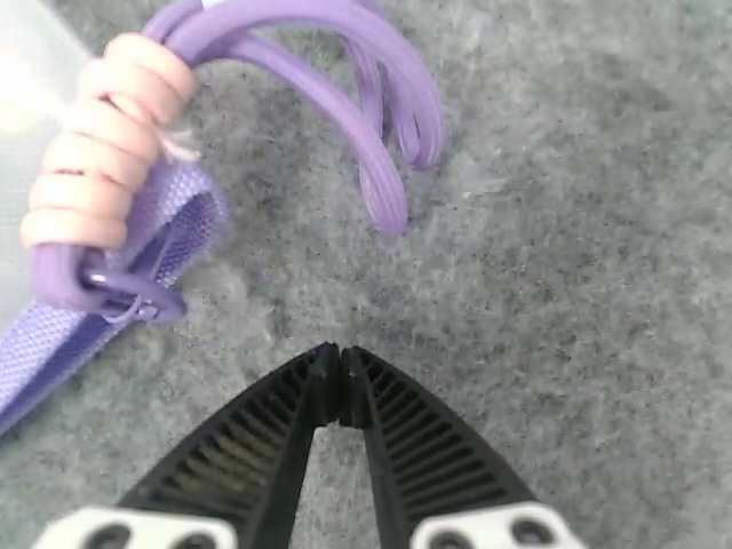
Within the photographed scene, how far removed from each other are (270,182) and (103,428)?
0.08 metres

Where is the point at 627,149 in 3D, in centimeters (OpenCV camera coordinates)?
(7.0, -3.5, 14.5)

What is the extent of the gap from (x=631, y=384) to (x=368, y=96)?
0.10 meters

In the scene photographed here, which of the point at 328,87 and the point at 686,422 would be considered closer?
the point at 328,87

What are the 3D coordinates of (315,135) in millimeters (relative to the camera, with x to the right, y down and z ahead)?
(-18, -39, 145)

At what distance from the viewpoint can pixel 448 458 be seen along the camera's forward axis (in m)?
0.09

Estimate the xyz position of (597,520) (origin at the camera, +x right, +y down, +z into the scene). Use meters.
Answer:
(0.056, 0.063, 0.132)

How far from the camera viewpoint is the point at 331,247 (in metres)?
0.14

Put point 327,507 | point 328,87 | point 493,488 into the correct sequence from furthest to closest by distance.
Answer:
point 327,507, point 328,87, point 493,488

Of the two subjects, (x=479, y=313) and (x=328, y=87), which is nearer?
(x=328, y=87)

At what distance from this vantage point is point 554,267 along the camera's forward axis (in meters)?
0.14

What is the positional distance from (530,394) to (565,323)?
0.070ft

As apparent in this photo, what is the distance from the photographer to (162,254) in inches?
4.33

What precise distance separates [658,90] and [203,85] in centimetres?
12.9

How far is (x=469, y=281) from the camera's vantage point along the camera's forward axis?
139 millimetres

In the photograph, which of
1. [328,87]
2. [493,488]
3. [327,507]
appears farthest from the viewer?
[327,507]

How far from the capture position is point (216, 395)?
13.6 centimetres

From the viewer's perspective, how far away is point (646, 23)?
15.0 centimetres

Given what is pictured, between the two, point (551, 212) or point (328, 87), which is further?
point (551, 212)

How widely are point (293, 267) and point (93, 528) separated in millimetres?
80

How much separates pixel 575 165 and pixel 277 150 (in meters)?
0.08

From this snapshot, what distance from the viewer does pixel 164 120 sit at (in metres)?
0.09

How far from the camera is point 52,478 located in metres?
0.13
